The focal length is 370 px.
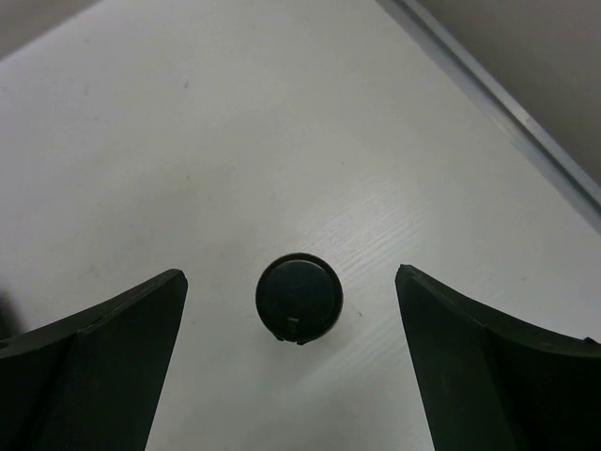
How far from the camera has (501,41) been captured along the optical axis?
12.23 inches

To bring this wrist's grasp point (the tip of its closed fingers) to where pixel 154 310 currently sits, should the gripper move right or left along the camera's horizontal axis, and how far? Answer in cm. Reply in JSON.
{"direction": "left", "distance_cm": 4.2}

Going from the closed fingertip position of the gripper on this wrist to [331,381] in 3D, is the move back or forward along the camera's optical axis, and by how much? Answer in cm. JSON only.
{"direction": "forward", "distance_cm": 11.0}

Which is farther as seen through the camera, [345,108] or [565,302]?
[345,108]

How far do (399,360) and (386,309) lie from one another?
36 millimetres

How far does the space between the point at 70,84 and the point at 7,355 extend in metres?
0.356

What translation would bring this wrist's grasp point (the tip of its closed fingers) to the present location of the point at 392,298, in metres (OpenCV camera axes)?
(0.071, 0.031, 0.120)

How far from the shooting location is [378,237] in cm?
28.2

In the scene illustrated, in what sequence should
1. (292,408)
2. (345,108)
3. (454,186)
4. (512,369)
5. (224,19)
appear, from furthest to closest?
(224,19)
(345,108)
(454,186)
(292,408)
(512,369)

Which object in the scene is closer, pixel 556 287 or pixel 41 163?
pixel 556 287

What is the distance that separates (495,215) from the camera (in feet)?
0.915

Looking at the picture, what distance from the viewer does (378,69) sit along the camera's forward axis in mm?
319

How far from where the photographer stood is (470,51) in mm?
323

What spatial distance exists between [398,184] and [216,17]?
0.235 meters

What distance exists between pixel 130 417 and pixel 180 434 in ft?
0.608

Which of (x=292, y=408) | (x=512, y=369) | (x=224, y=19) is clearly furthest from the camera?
(x=224, y=19)

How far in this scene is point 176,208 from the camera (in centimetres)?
30.1

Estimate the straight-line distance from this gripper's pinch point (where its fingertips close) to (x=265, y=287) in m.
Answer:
0.027

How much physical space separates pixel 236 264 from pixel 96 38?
0.266 m

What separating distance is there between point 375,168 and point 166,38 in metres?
0.234

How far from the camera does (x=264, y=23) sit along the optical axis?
1.118 ft

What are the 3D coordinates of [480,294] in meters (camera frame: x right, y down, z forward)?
(0.129, 0.048, 0.265)

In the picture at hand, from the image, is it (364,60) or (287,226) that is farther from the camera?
(364,60)

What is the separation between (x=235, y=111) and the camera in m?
0.319

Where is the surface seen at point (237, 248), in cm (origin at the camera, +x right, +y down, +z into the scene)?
(-5.1, 1.5, 28.8)

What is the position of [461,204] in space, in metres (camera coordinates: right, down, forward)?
(0.123, -0.019, 0.283)

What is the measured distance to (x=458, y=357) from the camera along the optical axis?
0.293 feet
